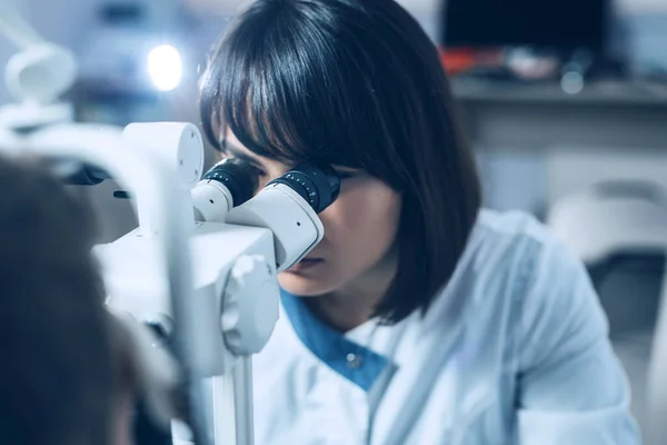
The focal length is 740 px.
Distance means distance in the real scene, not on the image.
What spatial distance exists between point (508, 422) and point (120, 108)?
2193mm

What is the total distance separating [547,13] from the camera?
9.27 ft

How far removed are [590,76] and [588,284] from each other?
198cm

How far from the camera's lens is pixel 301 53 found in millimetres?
829

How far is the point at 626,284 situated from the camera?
206 centimetres

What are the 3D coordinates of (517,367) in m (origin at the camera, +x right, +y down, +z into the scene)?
(0.25, 0.19, 0.99)

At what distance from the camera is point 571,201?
2.00m

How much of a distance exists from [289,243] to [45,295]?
320mm

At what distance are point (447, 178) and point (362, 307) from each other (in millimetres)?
215

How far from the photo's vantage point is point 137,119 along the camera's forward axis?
285cm

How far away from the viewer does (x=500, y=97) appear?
8.65ft

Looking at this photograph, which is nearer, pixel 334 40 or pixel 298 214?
pixel 298 214

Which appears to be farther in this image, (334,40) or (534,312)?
(534,312)

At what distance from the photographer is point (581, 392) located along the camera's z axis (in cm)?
97

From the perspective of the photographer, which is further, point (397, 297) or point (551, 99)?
point (551, 99)

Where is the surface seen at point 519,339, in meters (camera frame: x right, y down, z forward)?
(0.25, 0.16, 0.99)

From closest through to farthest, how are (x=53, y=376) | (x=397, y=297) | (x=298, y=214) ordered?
(x=53, y=376) → (x=298, y=214) → (x=397, y=297)

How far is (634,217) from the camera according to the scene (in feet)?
6.08

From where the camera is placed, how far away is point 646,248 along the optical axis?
1.78 m

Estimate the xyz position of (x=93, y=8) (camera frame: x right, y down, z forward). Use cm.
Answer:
(-106, -94, 328)

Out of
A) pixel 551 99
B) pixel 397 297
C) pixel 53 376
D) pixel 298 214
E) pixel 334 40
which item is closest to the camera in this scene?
pixel 53 376

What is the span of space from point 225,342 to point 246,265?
0.05 metres

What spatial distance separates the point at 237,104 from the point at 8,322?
0.58m
